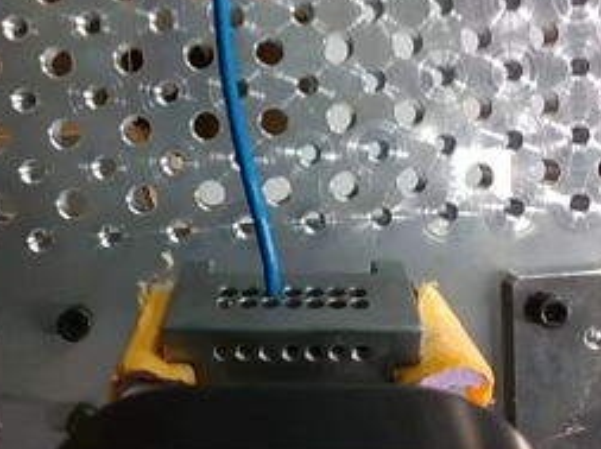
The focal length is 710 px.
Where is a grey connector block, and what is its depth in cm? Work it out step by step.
Location: (329, 333)
Edges: (167, 323), (419, 323)
Size in pixels = 419 - 167 = 252 px
Actual size ~ 3.9 cm
Depth = focal length * actual size / size in pixels = 710 * 3.9 / 252 = 11.0 cm
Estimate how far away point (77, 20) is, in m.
0.201
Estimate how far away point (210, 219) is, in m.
0.210
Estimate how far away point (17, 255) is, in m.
0.208
